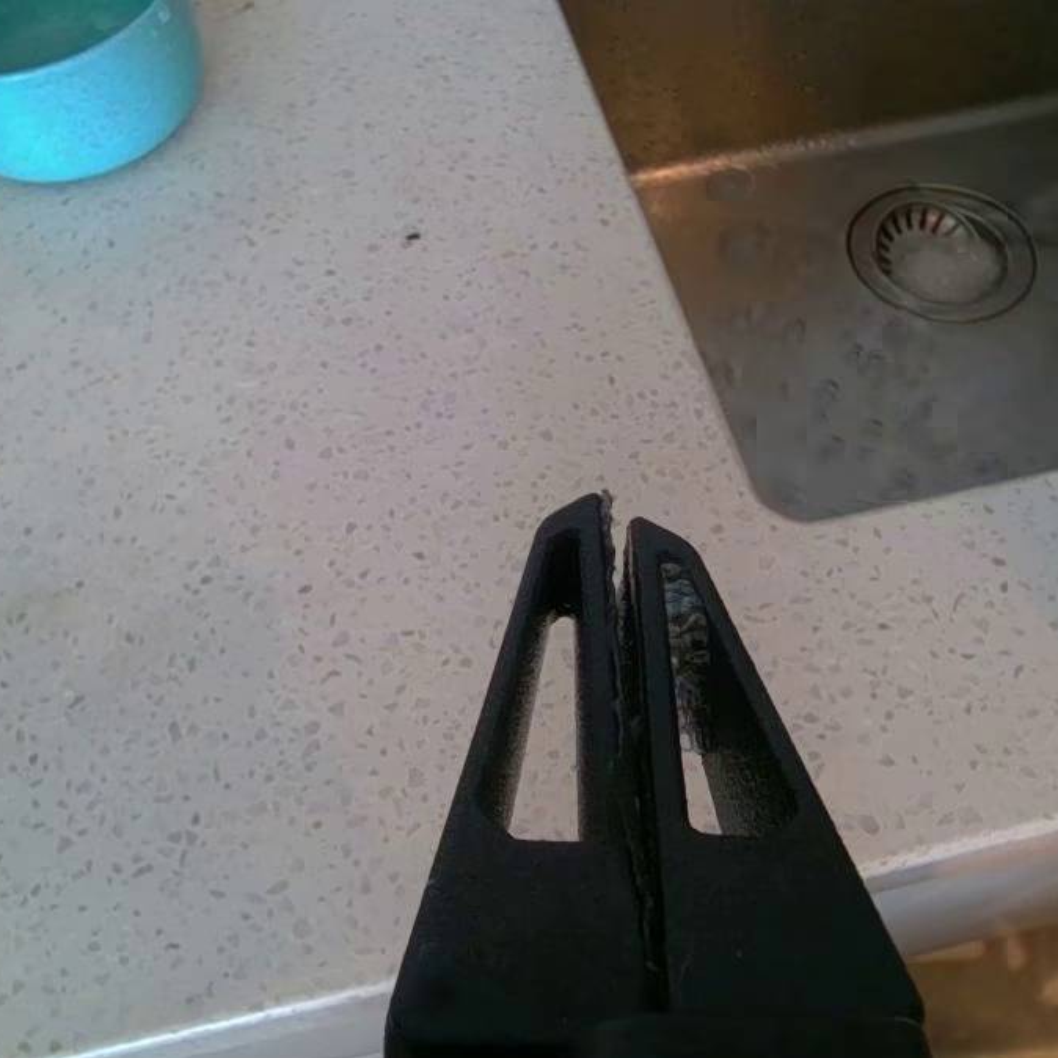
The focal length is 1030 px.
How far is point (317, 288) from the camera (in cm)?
35.9
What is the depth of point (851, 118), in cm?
69.7
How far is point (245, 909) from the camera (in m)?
0.259
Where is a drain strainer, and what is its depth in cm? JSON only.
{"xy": [941, 253], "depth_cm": 67.2}
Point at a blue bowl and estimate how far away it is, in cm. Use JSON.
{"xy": [47, 83], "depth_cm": 34.3}
